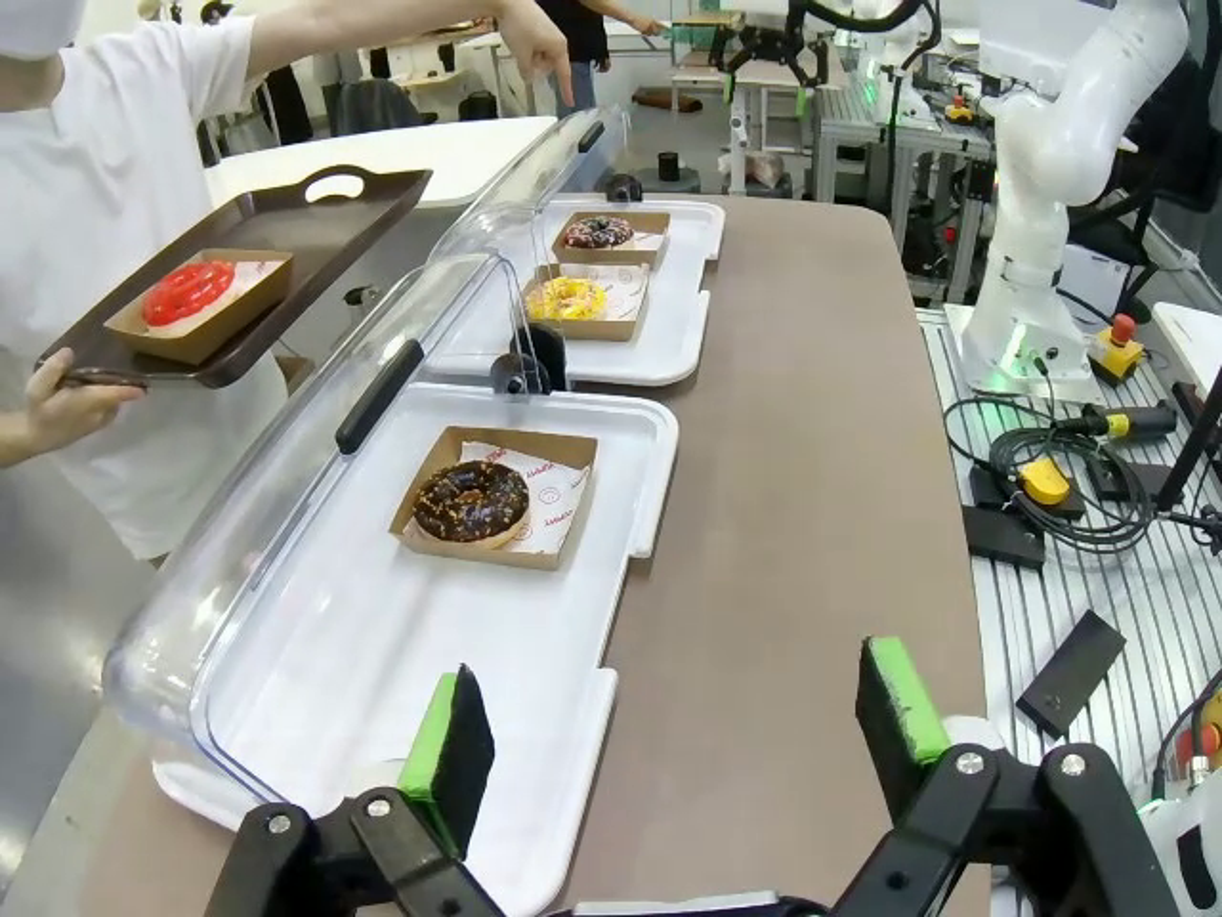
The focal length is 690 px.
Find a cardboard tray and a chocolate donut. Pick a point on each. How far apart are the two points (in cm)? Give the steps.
Cardboard tray: at (566, 449), depth ~ 58.8 cm
Chocolate donut: at (478, 501), depth ~ 54.0 cm
Offset across the image ~ 7.9 cm
Depth offset = 58.8 - 54.0 = 4.8 cm
Total distance = sqrt(offset across the image**2 + depth offset**2) = sqrt(7.9**2 + 4.8**2) = 9.2 cm
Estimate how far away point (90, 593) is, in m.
1.640
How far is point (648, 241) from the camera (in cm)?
91.5
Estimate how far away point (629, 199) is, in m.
0.979
